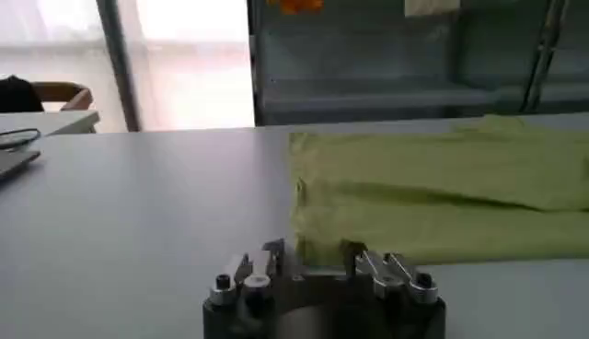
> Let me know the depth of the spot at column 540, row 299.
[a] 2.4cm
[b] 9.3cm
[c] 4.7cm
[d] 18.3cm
[d]
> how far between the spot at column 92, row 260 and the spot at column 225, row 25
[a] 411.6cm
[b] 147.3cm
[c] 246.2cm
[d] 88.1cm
[b]
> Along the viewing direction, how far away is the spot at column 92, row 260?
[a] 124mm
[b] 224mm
[b]
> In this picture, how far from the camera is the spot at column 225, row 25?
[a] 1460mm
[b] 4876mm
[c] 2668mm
[a]
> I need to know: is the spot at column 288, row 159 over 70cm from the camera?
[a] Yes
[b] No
[b]
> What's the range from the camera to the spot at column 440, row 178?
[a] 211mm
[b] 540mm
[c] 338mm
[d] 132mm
[c]
